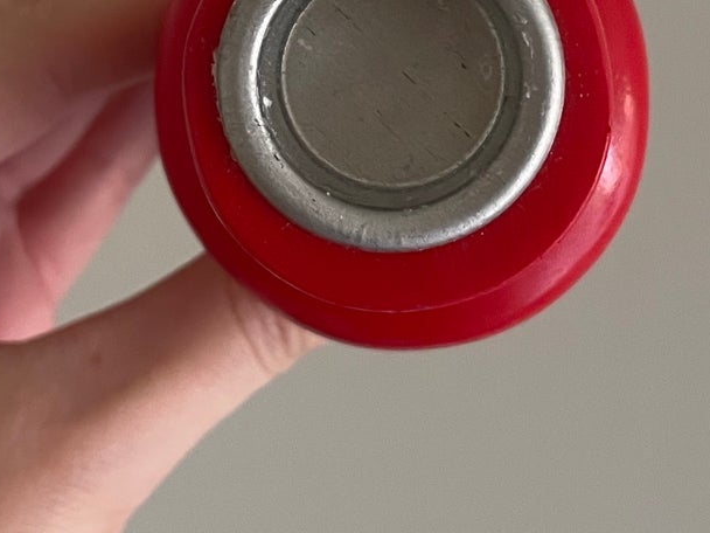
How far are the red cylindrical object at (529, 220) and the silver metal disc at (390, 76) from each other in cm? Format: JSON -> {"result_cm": 2.1}
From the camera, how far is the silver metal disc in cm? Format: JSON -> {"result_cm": 18.9}
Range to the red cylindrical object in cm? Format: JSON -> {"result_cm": 18.4}
